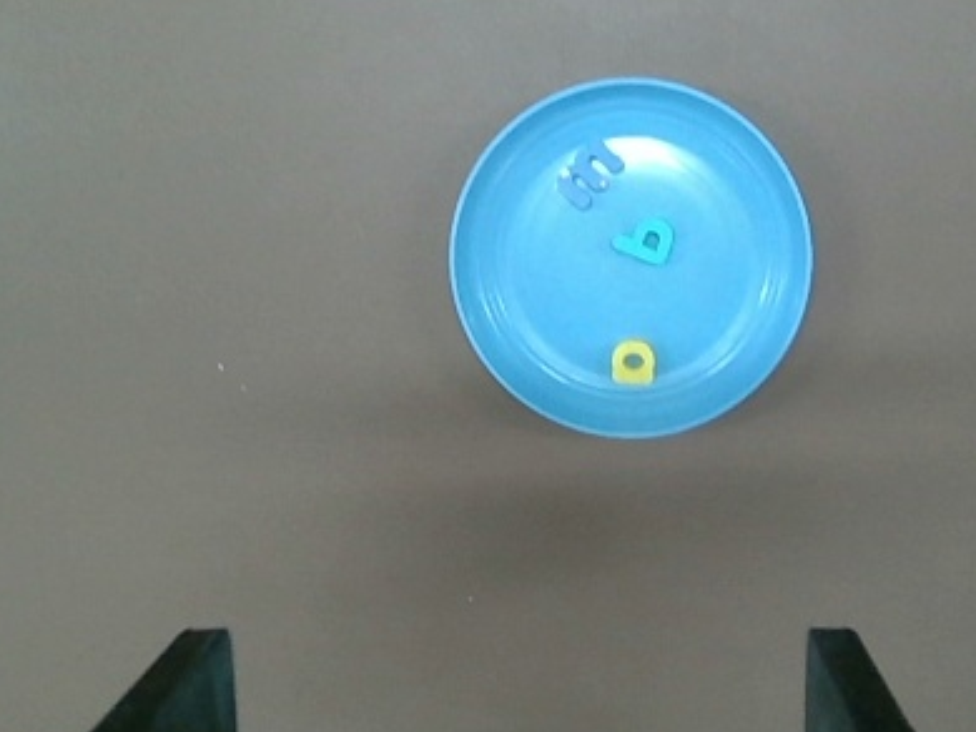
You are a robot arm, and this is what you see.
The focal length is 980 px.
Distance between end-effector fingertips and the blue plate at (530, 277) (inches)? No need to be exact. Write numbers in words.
fifteen inches
